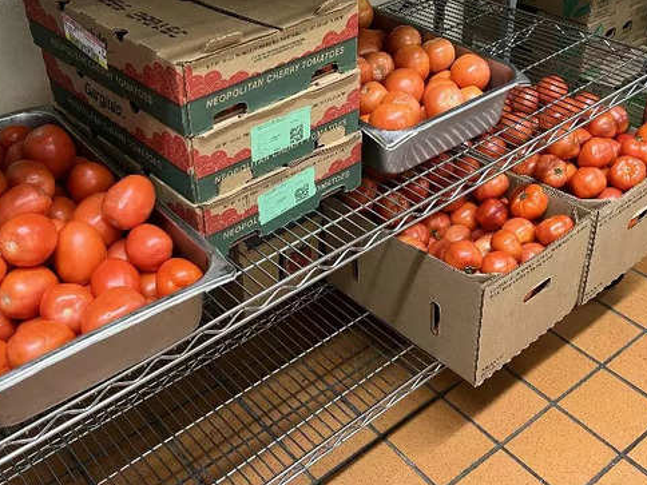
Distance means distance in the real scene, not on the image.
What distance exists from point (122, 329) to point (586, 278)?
3.88ft

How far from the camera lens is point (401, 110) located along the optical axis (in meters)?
1.51

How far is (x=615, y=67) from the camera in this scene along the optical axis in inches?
78.2

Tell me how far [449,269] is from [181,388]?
28.5 inches

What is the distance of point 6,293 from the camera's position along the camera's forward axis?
3.66 ft

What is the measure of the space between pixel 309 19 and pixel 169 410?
3.36ft

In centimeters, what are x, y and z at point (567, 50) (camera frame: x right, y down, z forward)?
(62, -49, 203)

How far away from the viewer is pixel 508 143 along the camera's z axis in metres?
1.83

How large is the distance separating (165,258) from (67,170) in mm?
279

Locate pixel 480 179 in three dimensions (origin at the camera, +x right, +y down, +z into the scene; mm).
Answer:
(318, -127, 1622)

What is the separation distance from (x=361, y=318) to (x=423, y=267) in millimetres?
402

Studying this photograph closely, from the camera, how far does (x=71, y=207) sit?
1283mm

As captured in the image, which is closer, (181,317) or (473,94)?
(181,317)

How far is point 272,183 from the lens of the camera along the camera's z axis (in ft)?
4.28

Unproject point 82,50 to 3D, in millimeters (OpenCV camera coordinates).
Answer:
(-377, -301, 1256)

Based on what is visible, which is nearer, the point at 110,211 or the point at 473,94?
the point at 110,211

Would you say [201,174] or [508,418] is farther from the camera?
[508,418]

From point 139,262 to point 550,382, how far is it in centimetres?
113

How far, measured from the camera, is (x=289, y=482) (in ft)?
5.66

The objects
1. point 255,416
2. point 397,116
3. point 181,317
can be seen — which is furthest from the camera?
point 255,416

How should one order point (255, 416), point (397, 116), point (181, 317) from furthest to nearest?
point (255, 416) > point (397, 116) > point (181, 317)

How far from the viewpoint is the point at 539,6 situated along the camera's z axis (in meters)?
2.24

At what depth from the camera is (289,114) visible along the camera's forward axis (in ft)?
4.13
